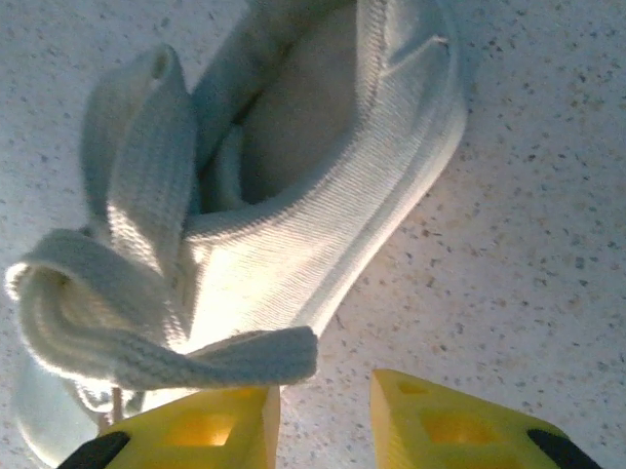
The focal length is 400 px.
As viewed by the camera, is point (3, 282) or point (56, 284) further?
point (3, 282)

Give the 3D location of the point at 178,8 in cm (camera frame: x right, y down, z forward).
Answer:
(-6.9, -11.5, 20.6)

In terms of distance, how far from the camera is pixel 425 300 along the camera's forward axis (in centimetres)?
16.9

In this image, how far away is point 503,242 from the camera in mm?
160

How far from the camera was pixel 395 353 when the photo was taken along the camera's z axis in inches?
6.79

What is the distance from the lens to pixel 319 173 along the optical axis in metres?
0.10

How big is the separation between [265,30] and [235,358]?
8.8cm

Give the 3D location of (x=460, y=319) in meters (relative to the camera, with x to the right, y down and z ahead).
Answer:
(0.061, 0.035, 0.165)

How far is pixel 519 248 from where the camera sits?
6.23 inches

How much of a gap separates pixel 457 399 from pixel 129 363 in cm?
6.1

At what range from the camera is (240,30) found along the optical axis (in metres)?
0.11

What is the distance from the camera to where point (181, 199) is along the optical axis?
4.04 inches

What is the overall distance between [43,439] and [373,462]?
0.14m

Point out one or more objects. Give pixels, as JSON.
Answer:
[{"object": "flat lace", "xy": [226, 358]}]

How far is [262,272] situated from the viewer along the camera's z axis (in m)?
0.12

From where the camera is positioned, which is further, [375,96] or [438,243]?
[438,243]

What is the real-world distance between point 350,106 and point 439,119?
0.04m
